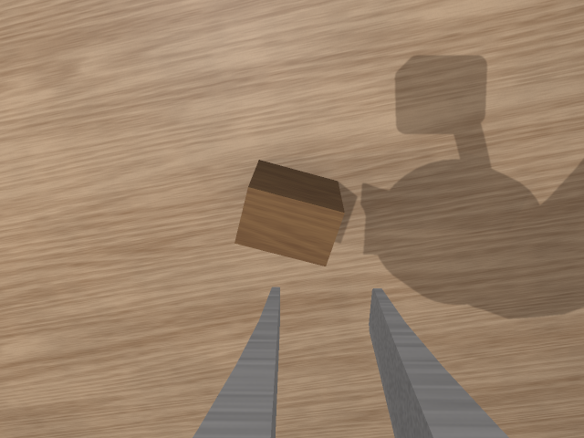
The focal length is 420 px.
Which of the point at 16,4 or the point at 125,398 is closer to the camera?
the point at 16,4

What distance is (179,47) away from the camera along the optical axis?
0.277 m

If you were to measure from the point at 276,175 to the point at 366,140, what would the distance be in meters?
0.070

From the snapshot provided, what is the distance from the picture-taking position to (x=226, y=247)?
0.336 m

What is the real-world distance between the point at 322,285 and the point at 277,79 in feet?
0.545

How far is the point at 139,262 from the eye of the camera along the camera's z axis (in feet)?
1.130

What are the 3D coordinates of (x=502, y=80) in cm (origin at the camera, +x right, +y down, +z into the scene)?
(14.0, -9.2, 27.9)

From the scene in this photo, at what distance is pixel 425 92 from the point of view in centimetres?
28.3

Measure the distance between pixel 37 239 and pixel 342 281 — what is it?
0.251 metres

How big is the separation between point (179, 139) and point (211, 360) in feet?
0.673

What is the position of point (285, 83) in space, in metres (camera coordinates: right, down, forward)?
(-0.005, -0.092, 0.284)

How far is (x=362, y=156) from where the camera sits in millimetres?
302

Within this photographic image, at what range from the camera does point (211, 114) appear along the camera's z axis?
0.294 m

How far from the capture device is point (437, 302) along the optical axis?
0.350 metres

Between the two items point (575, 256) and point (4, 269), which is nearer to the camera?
point (575, 256)

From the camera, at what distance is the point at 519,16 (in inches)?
10.36

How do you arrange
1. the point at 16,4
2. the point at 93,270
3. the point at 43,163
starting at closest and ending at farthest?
the point at 16,4 < the point at 43,163 < the point at 93,270
